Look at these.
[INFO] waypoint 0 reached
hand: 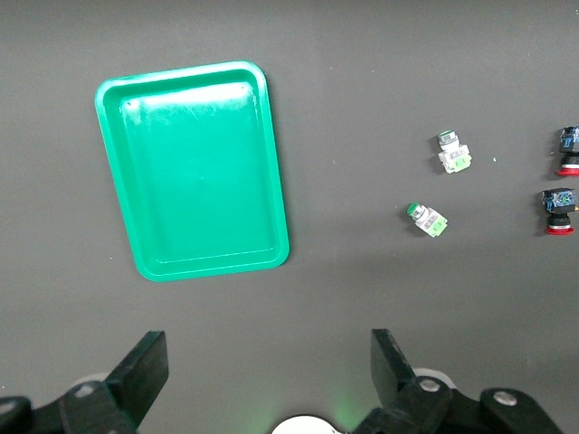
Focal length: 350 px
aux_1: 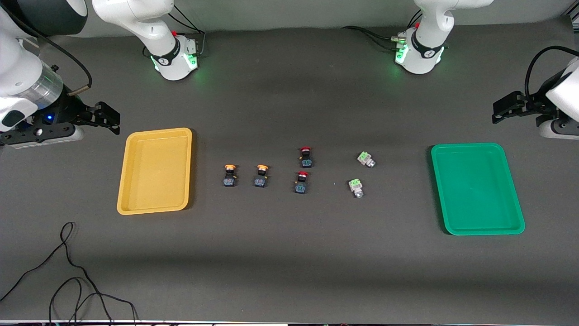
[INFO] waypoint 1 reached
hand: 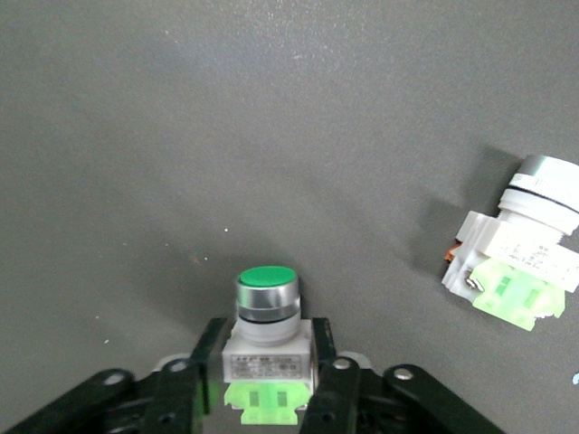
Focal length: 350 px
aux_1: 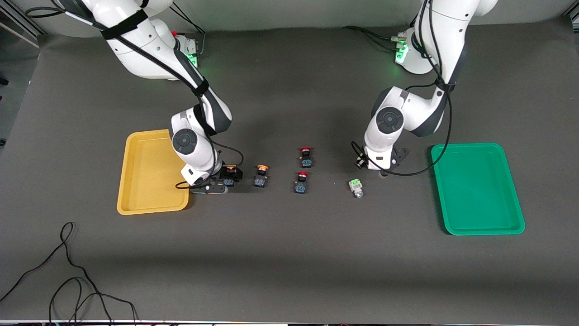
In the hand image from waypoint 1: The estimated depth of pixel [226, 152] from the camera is 15.8 centimeters.
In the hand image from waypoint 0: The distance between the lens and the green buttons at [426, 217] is 58.0 centimeters.
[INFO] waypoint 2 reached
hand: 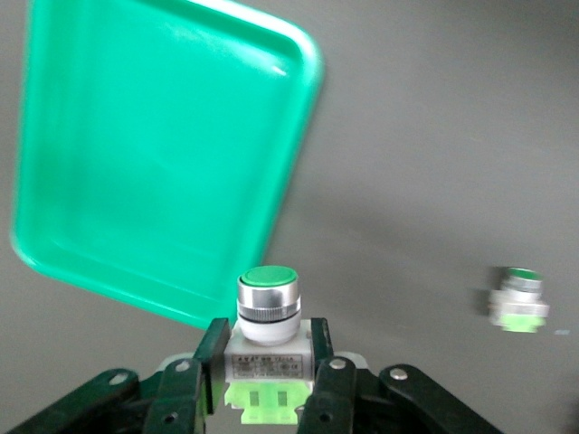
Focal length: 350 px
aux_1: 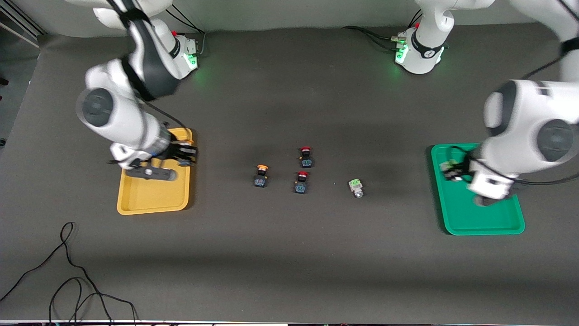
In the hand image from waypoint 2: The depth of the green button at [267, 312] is 14.0 centimeters.
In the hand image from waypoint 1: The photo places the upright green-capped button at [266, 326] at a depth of 14.0 centimeters.
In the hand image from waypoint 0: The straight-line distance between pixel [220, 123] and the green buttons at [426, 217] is 37.1 centimeters.
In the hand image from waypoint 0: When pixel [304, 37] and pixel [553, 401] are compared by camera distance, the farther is pixel [553, 401].
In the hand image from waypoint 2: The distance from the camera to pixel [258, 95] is 34.6 centimeters.
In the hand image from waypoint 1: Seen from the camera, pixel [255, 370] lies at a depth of 13.9 centimeters.
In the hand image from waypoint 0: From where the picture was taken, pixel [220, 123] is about 56.3 centimeters away.
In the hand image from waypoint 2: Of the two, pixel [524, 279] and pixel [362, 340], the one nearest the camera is pixel [524, 279].
